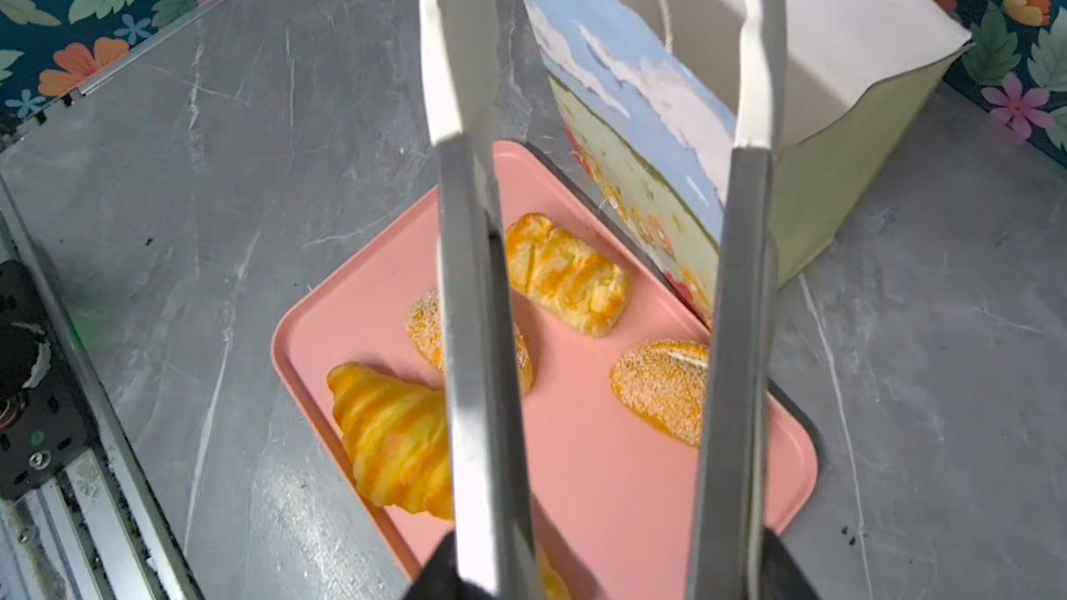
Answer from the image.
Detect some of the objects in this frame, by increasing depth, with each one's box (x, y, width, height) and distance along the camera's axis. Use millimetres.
1. sesame bread roll: [610, 339, 99, 108], 430 mm
2. yellow croissant: [328, 363, 125, 157], 434 mm
3. yellow croissant: [506, 213, 125, 125], 478 mm

